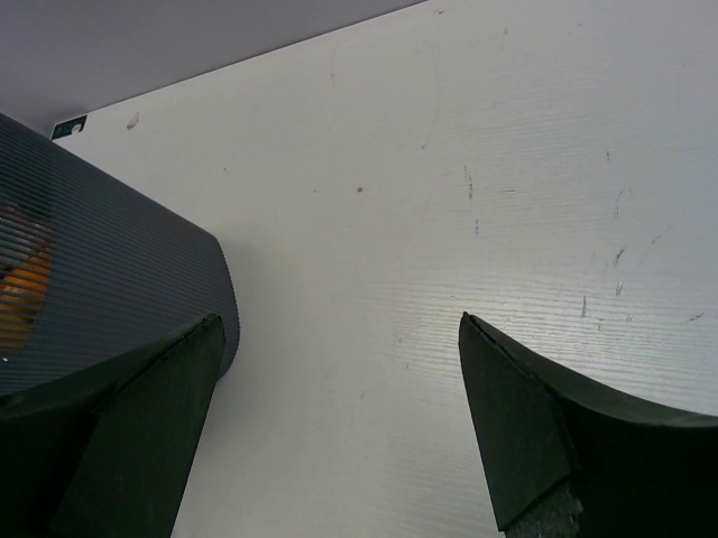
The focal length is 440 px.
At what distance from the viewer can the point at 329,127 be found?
48.2 centimetres

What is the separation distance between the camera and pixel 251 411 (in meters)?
0.423

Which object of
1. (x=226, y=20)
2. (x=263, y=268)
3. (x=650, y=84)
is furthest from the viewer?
(x=226, y=20)

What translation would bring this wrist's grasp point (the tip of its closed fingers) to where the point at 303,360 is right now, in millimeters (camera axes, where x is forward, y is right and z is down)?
(262, -46, 63)

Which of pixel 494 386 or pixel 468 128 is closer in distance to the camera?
pixel 494 386

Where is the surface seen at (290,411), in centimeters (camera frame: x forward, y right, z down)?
(40.2, -6.4, 12.5)

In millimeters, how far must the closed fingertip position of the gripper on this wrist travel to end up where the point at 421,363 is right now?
221

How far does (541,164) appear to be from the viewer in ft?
1.164

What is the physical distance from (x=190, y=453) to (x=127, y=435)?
38mm

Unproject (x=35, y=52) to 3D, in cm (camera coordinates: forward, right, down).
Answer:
(64.4, -48.0, -33.1)

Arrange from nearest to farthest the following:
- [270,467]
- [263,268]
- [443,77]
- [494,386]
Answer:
1. [494,386]
2. [270,467]
3. [443,77]
4. [263,268]

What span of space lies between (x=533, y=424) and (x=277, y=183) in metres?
0.448

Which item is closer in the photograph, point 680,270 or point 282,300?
point 680,270

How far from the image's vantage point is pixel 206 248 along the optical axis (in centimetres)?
48.2

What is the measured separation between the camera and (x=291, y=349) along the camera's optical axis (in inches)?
16.61

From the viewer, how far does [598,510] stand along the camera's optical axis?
6.7 cm

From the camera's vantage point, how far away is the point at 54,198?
316 mm

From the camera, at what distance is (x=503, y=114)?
0.384 m

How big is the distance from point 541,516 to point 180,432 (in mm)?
87

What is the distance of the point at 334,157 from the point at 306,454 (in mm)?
294

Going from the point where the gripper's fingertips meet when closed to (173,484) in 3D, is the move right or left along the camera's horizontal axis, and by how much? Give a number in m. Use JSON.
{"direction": "left", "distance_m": 0.041}

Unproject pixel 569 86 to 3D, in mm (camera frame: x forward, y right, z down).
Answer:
(362, 175, -157)

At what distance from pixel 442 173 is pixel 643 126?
156 millimetres

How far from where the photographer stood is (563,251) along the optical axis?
327 millimetres

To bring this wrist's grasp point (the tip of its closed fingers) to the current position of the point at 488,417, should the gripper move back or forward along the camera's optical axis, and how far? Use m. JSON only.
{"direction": "back", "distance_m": 0.033}

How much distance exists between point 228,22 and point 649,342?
56.0 centimetres

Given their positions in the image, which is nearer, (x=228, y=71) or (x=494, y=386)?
(x=494, y=386)
